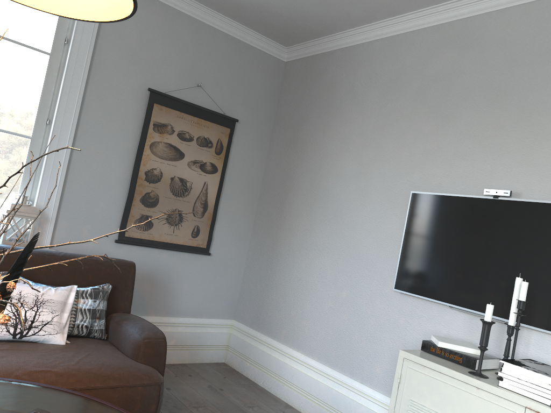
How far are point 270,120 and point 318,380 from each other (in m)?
2.17

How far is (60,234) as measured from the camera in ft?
10.4

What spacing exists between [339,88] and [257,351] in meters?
2.13

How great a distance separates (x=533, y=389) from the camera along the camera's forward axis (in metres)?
1.78

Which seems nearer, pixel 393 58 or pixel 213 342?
pixel 393 58

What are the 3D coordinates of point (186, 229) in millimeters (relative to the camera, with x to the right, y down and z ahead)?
(-693, 202, 3715)

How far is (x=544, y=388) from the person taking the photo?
175 centimetres

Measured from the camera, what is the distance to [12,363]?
197 cm

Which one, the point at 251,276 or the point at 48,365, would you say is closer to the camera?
the point at 48,365

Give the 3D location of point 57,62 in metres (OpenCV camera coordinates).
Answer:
(-1.43, -0.93, 3.13)

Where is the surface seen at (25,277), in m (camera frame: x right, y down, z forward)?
(-1.31, 0.39, 2.50)

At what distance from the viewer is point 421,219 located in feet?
9.18

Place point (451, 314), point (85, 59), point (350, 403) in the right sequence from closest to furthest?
1. point (451, 314)
2. point (350, 403)
3. point (85, 59)

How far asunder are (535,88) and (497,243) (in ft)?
2.70

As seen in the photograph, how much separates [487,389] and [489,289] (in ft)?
2.22

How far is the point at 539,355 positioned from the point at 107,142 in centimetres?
287

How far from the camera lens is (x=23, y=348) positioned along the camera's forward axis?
2.14m

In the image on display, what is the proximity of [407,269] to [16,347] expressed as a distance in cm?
207

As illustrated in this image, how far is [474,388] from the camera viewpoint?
190cm

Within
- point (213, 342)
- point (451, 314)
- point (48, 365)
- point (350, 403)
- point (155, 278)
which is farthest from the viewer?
point (213, 342)

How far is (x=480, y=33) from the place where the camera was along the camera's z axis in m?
2.77

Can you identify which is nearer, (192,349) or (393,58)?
(393,58)

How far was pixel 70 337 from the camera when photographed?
8.14ft
